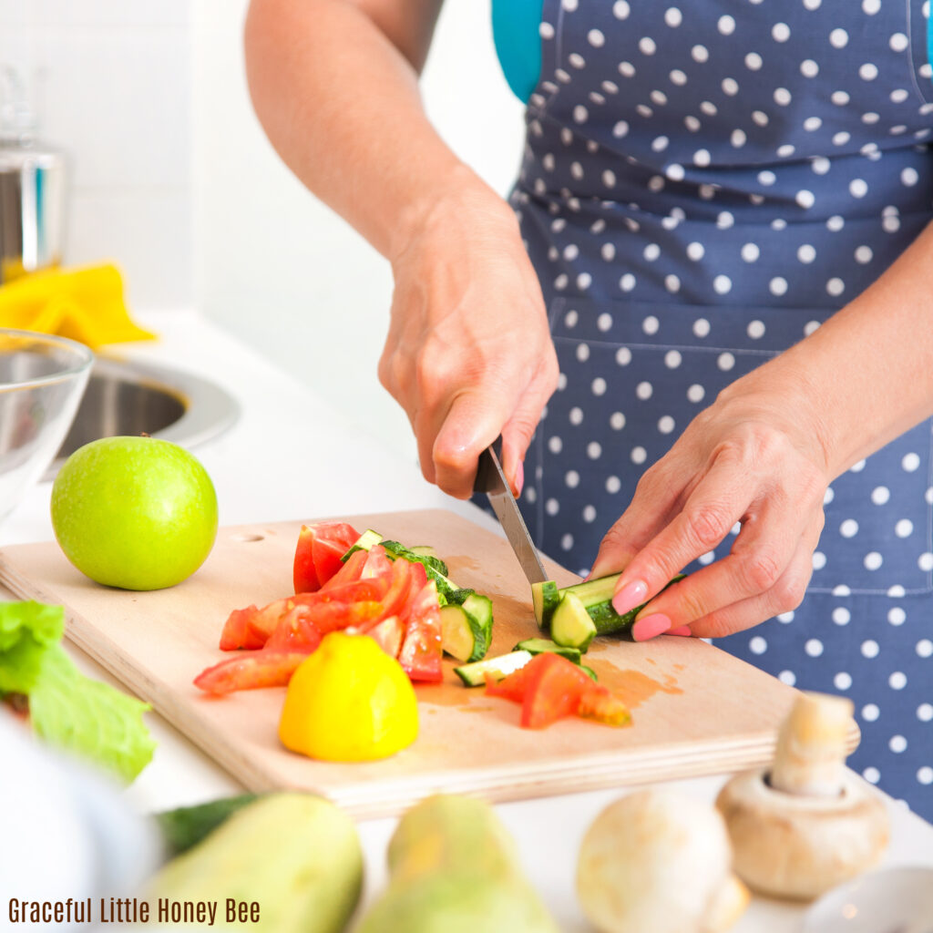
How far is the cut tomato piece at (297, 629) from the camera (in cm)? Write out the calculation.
Opposite edges: (269, 636), (323, 636)
Real size: about 2.4 cm
Apparent size = 323 - 269 = 54 px
Focal length: about 2530 px
Depth = focal length * real size / apparent size = 2530 * 2.4 / 54 = 112.4 cm
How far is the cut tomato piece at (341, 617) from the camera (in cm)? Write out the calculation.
Opposite edges: (312, 623), (379, 602)
Real size: about 3.1 cm
Apparent size = sqrt((379 - 312)^2 + (623 - 602)^2) = 70 px
Depth = focal length * real size / apparent size = 2530 * 3.1 / 70 = 112.0 cm
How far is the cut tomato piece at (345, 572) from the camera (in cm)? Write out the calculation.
Opposite edges: (363, 549), (325, 591)
Real size: about 2.6 cm
Apparent size = sqrt((363 - 325)^2 + (591 - 549)^2) = 57 px
Depth = focal length * real size / apparent size = 2530 * 2.6 / 57 = 115.4 cm
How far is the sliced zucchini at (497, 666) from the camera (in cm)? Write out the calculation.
Opposite edges: (458, 676), (532, 656)
Real size: about 3.4 cm
Apparent size = sqrt((532 - 458)^2 + (676 - 656)^2) = 77 px
Depth = focal length * real size / apparent size = 2530 * 3.4 / 77 = 111.7 cm
